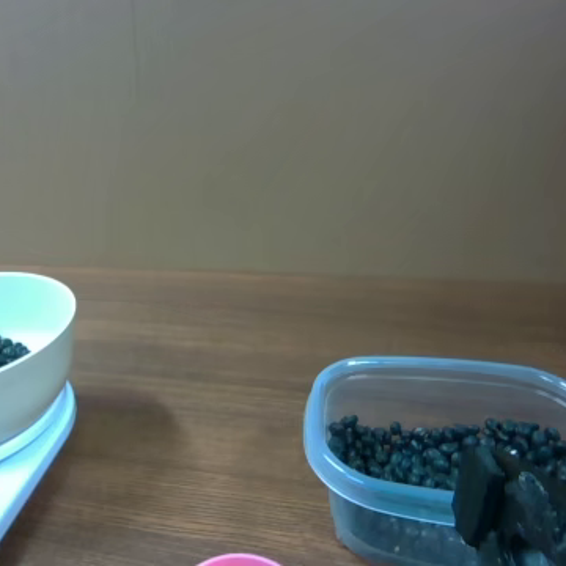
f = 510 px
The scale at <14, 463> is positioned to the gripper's left.
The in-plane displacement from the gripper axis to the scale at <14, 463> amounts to 5.4in to the left and 6.7in down.
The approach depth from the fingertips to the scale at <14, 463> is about 6.9in.
